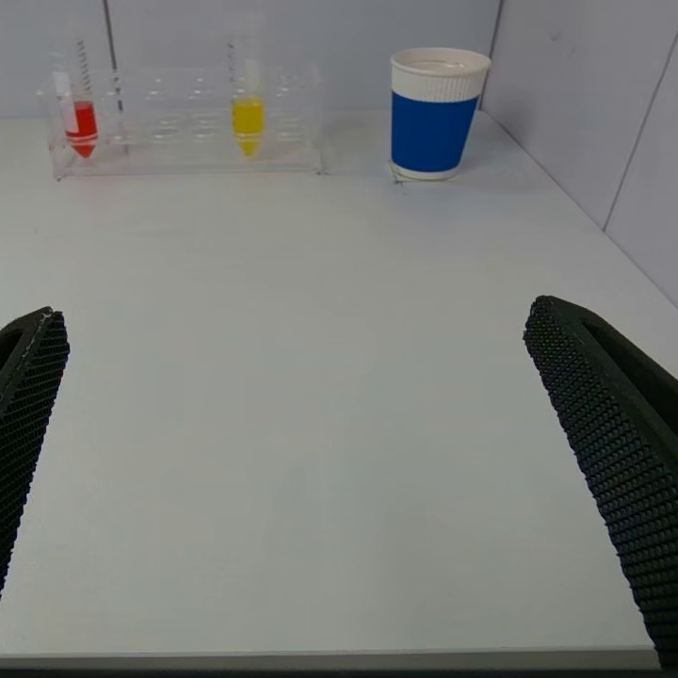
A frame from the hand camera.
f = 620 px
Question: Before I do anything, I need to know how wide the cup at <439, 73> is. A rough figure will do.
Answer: 6cm wide.

